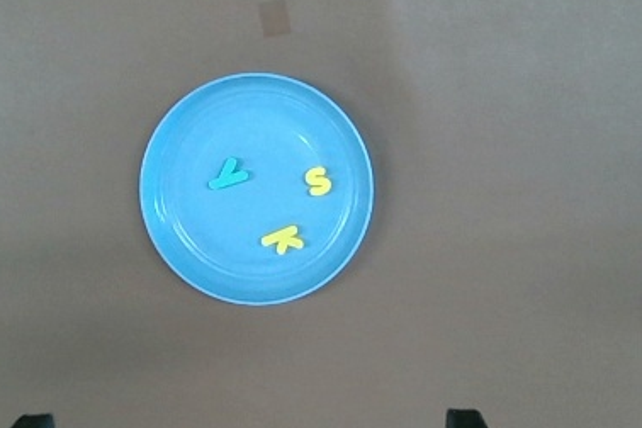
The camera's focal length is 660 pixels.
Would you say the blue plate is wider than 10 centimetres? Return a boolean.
true
